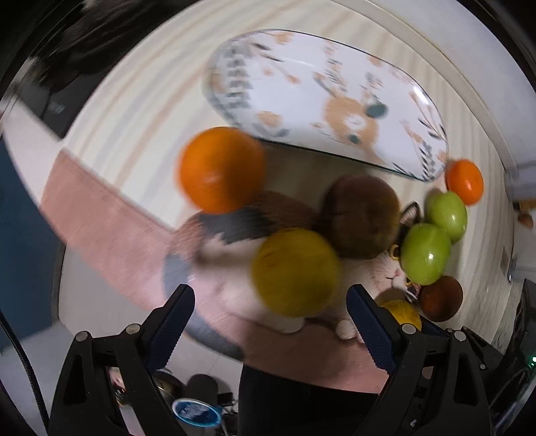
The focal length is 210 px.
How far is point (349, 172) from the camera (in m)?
0.18
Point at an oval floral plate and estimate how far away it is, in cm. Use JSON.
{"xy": [293, 88], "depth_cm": 16.9}
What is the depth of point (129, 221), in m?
0.16
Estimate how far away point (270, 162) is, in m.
0.17
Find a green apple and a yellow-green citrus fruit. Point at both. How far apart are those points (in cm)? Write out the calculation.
Green apple: pixel (425, 252), depth ~ 14.4 cm
Yellow-green citrus fruit: pixel (294, 268), depth ~ 12.2 cm
Difference in the image plane ~ 12.3 cm
Depth difference = 14.4 - 12.2 = 2.2 cm
Distance = sqrt(difference in the image plane**2 + depth difference**2) = sqrt(12.3**2 + 2.2**2) = 12.5 cm
